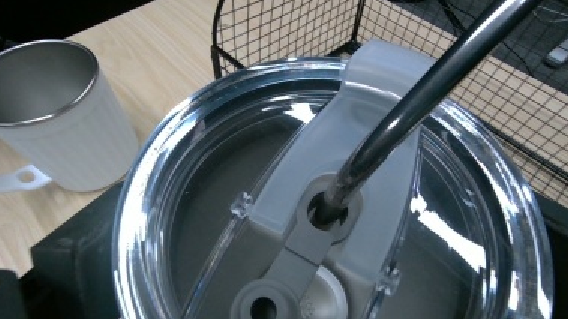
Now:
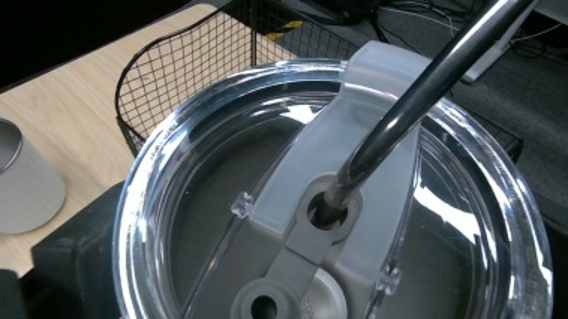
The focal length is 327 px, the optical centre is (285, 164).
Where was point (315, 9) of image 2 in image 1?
out of view
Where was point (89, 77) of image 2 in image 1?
[161, 22]
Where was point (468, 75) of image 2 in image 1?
[553, 57]
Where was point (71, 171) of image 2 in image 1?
[144, 124]
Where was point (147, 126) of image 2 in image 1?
hidden
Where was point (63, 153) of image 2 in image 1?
[135, 103]
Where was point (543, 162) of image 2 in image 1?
out of view
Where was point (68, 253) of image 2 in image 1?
on the gripper
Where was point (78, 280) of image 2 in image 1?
on the gripper
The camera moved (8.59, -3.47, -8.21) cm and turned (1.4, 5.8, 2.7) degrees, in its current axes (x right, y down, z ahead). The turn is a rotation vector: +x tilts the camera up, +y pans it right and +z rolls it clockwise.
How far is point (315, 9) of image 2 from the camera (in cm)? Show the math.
In image 1: out of view, so can't triangulate
Depth by eye ≈ 176.9 cm
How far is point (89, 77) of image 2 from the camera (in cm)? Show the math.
In image 1: (161, 22)
Lens distortion: small
Without the rotation = (161, 22) rotated by (-1.4, -5.8, -2.7) degrees = (116, 32)
Parallax in y = 32 − 77 = -45 px
Pixels from centre = 32 − 164 = -132 px
Depth = (focal length × move down − pixels from centre × move ahead) / parallax = (327 × (-3.47) − (-132) × (-8.21)) / (-45) = (-1134.69 − 1083.72) / (-45) = -2218.41 / (-45) = 49.3 cm
